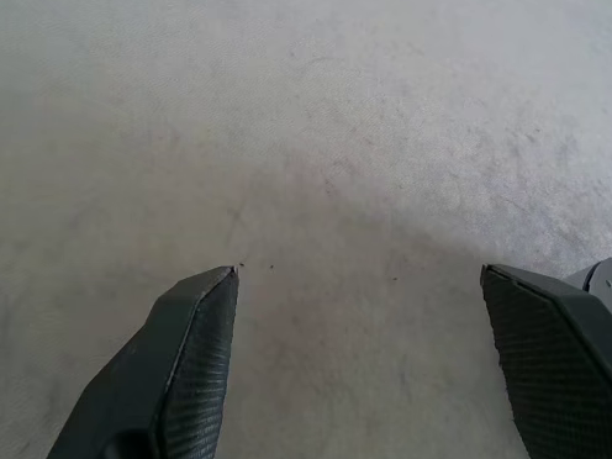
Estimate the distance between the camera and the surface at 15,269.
10.8 centimetres
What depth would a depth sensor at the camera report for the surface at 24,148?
12.3 centimetres
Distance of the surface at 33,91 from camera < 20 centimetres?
yep
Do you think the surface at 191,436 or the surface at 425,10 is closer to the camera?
the surface at 191,436
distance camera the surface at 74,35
15.0 centimetres
